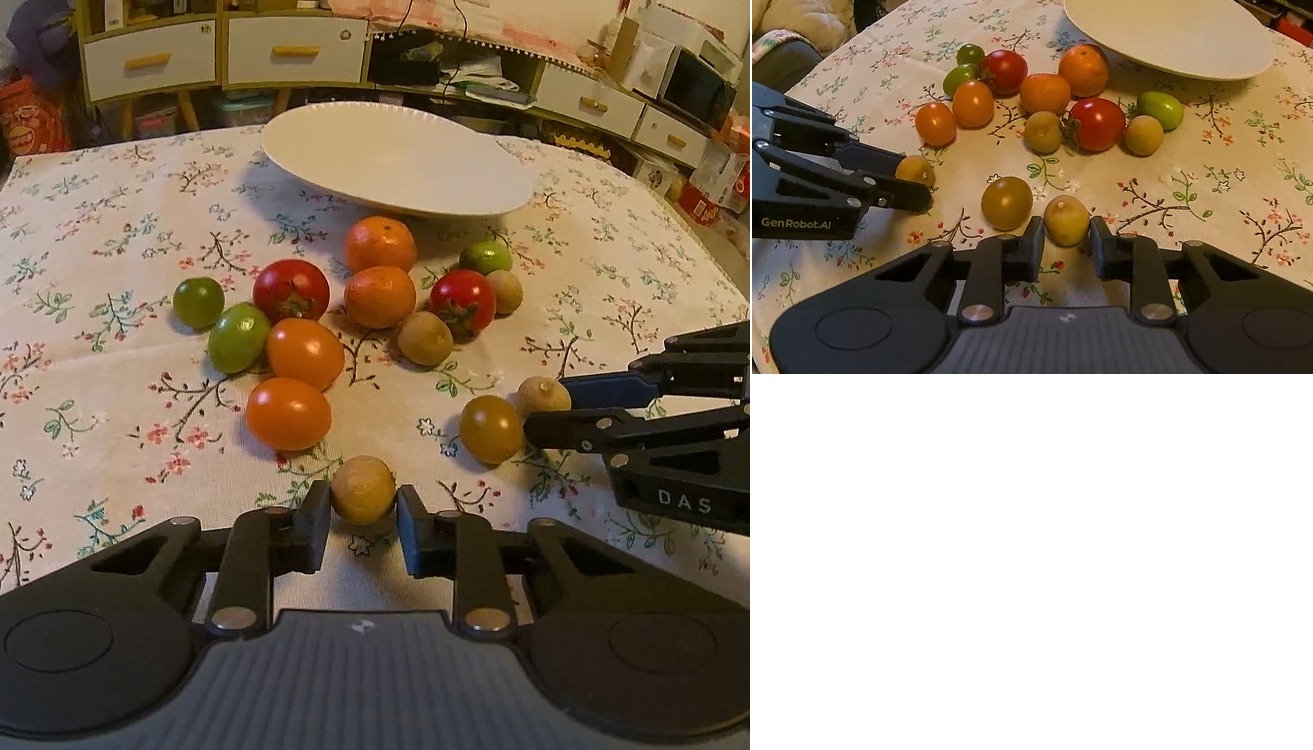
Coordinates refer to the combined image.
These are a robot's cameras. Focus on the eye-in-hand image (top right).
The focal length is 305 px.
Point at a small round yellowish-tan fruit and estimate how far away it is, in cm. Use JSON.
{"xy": [1066, 219], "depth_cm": 14.0}
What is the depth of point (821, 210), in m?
0.088
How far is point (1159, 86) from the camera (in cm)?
24.5
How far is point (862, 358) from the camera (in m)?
0.035
